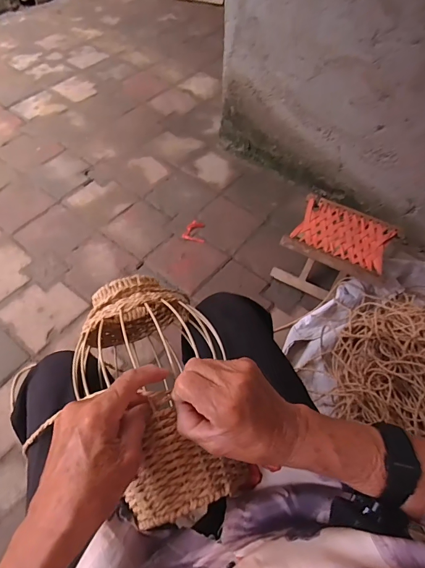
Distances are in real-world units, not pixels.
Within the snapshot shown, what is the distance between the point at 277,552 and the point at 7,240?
4.000 ft

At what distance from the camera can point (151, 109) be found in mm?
1589

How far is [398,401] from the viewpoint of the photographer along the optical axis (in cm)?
89.6

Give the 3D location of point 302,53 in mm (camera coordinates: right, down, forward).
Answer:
(261, -669, 1049)

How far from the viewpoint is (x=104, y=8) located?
2180mm

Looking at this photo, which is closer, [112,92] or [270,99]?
[270,99]

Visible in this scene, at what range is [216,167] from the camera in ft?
4.81

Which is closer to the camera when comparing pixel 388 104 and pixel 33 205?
pixel 388 104

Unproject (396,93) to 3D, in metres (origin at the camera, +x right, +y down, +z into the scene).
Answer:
(0.489, -0.505, 0.960)

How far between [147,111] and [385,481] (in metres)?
1.63

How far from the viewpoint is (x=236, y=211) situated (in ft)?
4.27

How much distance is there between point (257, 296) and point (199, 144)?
0.78 meters

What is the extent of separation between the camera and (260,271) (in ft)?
3.82

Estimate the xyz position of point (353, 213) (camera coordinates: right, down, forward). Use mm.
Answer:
(420, -211, 1078)

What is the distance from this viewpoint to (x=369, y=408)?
34.83 inches

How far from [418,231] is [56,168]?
4.356 ft

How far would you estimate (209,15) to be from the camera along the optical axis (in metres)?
2.17

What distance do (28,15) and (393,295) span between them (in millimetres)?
2540

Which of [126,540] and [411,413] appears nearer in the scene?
[126,540]

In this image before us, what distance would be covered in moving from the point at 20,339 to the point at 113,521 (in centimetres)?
77.6

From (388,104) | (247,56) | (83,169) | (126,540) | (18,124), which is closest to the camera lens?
(126,540)

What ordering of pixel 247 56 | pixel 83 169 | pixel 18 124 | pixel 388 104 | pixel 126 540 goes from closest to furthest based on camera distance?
pixel 126 540, pixel 388 104, pixel 247 56, pixel 83 169, pixel 18 124

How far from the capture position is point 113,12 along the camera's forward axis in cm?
214.2
